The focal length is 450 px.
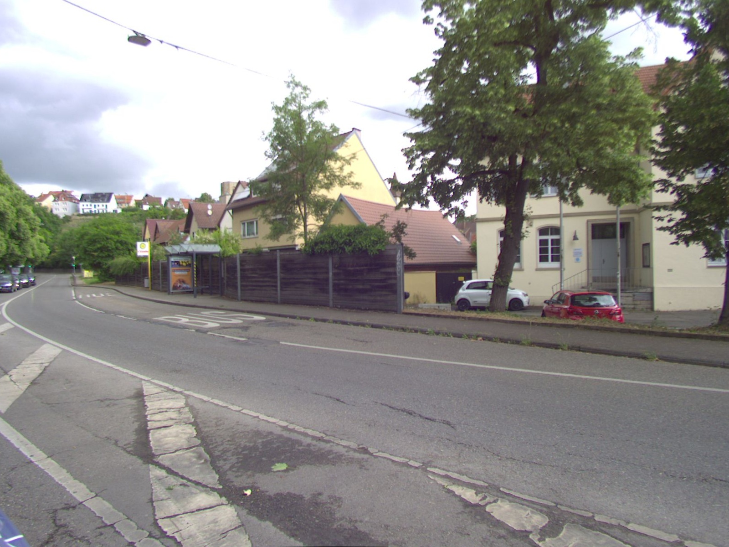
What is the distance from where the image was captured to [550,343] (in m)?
8.74

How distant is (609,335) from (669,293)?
46.1 ft

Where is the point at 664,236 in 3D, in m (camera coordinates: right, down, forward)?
(13.02, -1.56, 20.62)

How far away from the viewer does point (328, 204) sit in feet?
59.2

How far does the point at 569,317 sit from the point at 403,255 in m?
4.78

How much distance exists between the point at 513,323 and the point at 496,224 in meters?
15.0

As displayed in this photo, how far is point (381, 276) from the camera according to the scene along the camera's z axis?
1425 cm

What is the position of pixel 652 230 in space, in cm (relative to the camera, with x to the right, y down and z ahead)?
(1277, -187, 2107)

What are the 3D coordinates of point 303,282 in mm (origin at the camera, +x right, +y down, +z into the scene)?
(-2293, 321, 16817)

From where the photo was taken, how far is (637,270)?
2319 cm

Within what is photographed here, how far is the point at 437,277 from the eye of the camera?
26793 millimetres

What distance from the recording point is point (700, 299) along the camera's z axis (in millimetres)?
20205

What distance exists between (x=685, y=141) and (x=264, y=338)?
9398 millimetres

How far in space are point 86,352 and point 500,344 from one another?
7960 millimetres

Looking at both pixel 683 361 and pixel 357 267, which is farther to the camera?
pixel 357 267

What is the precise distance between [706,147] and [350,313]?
922cm

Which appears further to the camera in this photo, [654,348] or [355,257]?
[355,257]

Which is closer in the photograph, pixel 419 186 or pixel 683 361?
pixel 683 361

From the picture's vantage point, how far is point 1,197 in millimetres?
49898

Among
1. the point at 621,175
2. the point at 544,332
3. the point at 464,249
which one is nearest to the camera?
the point at 544,332

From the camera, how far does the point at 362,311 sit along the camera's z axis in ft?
47.6

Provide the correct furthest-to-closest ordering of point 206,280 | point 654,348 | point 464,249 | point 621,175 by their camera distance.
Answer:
1. point 464,249
2. point 206,280
3. point 621,175
4. point 654,348

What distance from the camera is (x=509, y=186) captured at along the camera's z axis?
1485 cm
